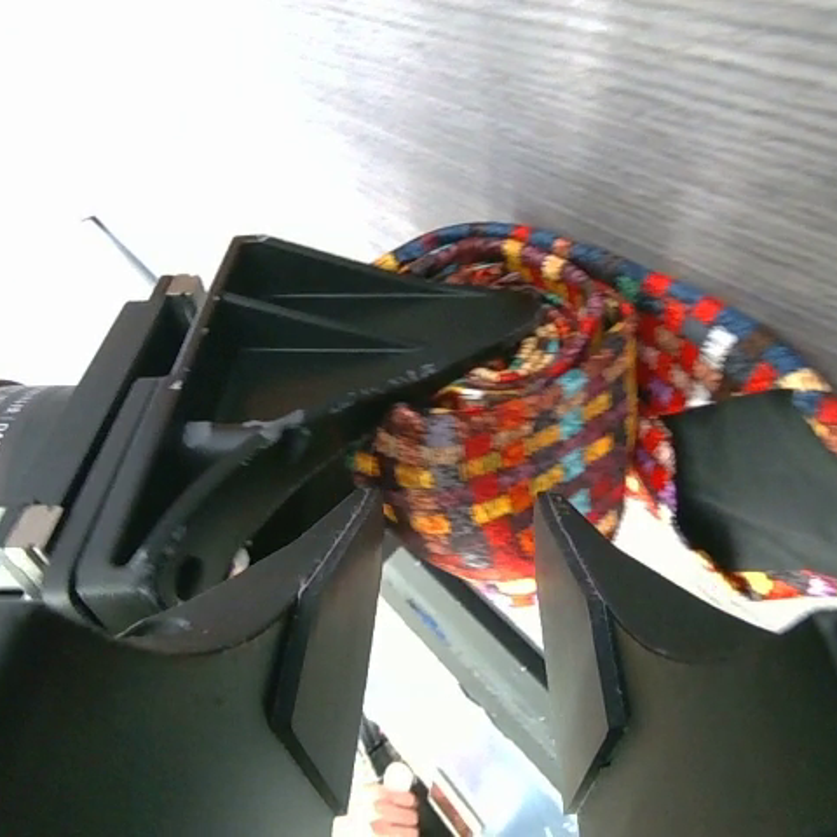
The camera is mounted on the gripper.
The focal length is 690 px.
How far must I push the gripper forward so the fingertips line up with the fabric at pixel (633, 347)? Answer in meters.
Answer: 0.035 meters
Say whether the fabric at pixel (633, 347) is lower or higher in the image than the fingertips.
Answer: higher
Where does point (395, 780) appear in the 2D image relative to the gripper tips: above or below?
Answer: below
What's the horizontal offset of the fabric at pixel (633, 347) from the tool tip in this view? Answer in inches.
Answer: 1.7 inches right
